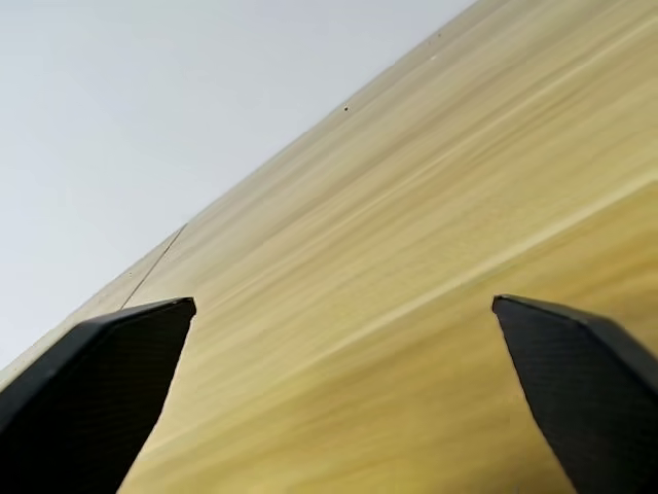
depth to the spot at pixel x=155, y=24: 47.7 centimetres
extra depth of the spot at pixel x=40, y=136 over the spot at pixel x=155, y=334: 48.1 centimetres
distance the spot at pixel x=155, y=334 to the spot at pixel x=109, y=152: 67.6 centimetres
